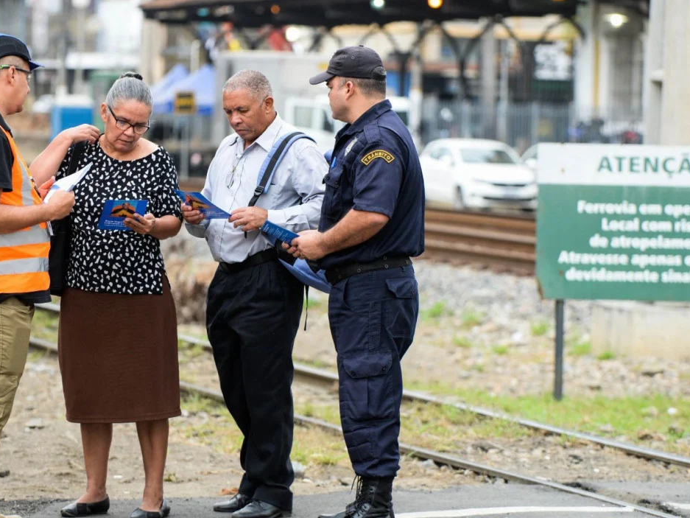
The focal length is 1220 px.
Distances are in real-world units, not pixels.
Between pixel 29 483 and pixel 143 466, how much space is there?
70cm

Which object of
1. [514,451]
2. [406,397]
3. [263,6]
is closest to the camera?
[514,451]

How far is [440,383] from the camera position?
32.4 ft

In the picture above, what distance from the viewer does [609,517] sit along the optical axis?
224 inches

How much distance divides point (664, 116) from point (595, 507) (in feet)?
19.4

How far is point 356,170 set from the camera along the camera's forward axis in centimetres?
521

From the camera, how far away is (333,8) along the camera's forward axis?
29570 mm

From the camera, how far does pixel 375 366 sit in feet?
17.0

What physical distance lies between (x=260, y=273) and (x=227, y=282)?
17cm

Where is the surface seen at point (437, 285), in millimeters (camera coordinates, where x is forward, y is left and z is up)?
(14981, -1143, -327)

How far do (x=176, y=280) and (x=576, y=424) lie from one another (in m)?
5.96

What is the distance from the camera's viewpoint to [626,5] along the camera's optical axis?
2999 centimetres

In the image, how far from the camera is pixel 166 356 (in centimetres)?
554

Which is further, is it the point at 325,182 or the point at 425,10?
the point at 425,10

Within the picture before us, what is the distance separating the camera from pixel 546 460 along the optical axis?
24.0 feet

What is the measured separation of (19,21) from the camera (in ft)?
260

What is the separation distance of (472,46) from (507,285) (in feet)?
66.8

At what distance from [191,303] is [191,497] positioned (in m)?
6.37

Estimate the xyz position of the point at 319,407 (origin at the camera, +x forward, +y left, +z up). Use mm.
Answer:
(8706, 179, -1066)

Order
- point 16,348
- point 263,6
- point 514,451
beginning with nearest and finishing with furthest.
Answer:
point 16,348 → point 514,451 → point 263,6

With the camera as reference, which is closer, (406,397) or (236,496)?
(236,496)

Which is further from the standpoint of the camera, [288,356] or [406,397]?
[406,397]

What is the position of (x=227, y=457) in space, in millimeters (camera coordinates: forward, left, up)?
(7219, 696, -1182)
